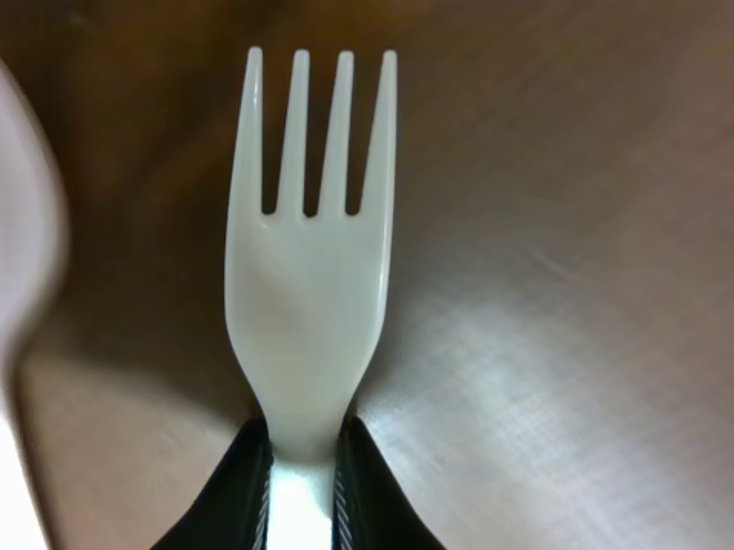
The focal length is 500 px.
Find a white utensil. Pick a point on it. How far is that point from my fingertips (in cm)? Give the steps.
Where the fingertips would meet: pixel (298, 457), depth ≈ 9.5 cm
White utensil: pixel (306, 263), depth ≈ 8.2 cm
Ahead = object depth − fingertip depth = 8.2 − 9.5 = -1.3 cm
Right of the fingertips ≈ 0.1 cm
Down from the fingertips ≈ -3.7 cm
Distance = √(ahead² + right² + down²) = √((-1.3)² + 0.1² + (-3.7)²) = 3.9 cm
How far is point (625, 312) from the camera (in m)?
0.089
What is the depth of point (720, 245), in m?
0.084
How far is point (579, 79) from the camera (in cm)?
7.4
